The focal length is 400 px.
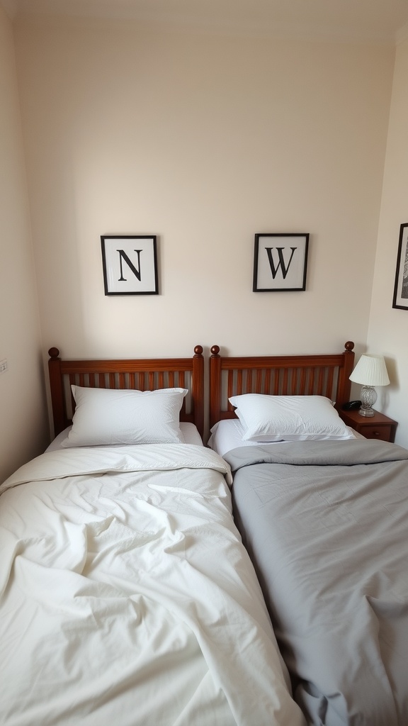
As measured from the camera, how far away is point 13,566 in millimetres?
1253

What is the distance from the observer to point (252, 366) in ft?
8.48

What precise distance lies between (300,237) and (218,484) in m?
1.58

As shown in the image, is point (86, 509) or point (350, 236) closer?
point (86, 509)

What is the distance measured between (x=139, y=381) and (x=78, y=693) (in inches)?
69.4

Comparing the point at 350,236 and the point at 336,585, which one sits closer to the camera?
the point at 336,585

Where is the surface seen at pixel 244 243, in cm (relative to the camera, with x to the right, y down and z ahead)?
(25, -74, 249)

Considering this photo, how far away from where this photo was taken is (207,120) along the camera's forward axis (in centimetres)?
232

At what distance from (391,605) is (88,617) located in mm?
819

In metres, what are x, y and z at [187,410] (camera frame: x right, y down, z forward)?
(-0.11, 0.31, 2.62)

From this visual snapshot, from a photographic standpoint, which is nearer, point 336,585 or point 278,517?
point 336,585

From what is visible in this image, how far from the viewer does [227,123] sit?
2336mm

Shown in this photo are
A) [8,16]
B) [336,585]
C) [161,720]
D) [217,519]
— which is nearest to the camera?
[161,720]

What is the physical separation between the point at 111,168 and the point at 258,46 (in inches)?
42.2

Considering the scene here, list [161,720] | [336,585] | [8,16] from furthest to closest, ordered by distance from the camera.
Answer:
[8,16]
[336,585]
[161,720]

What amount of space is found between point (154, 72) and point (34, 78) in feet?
2.11

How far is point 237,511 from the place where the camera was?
1.75 m

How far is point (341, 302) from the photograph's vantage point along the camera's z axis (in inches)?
105

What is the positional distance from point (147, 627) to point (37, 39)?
273cm

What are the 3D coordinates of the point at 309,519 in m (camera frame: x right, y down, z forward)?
(0.40, 0.59, 1.53)

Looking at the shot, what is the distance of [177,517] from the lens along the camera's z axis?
4.97 feet

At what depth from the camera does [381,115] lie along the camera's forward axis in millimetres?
2428

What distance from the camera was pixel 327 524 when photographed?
150cm
